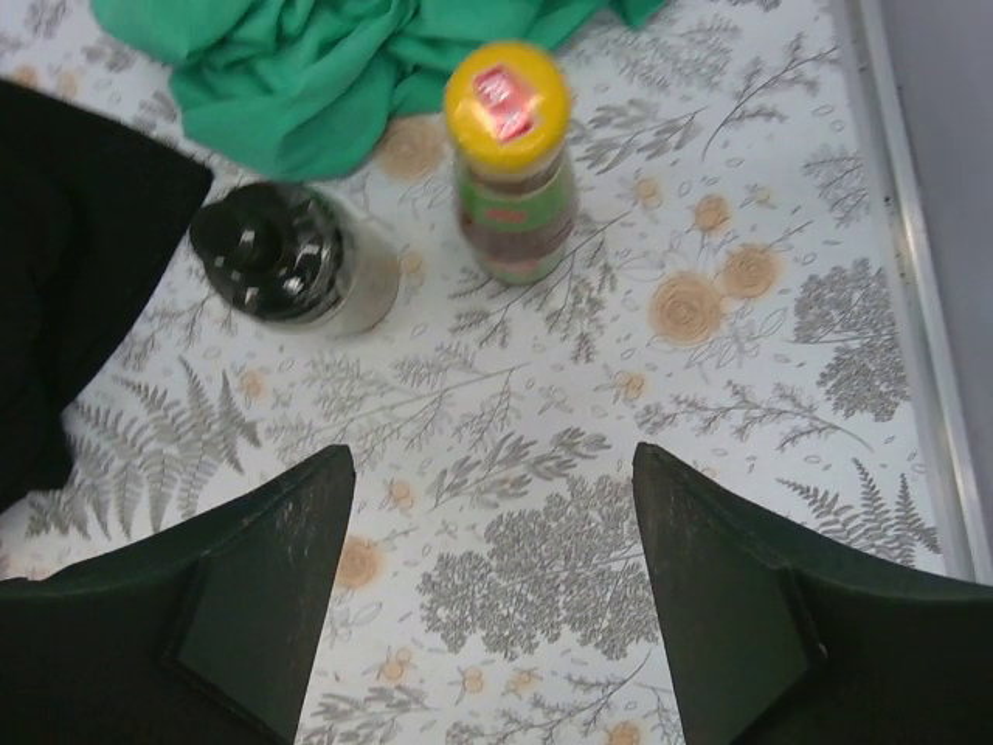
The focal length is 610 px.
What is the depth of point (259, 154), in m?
0.322
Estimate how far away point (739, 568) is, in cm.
8.2
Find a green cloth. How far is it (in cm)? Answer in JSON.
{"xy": [290, 86], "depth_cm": 29.5}
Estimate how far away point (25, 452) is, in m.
0.327
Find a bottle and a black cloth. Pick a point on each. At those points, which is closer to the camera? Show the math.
Bottle: at (284, 252), depth ≈ 23.1 cm
Black cloth: at (98, 200), depth ≈ 34.2 cm
Compare the depths: 23.1 < 34.2
Answer: bottle
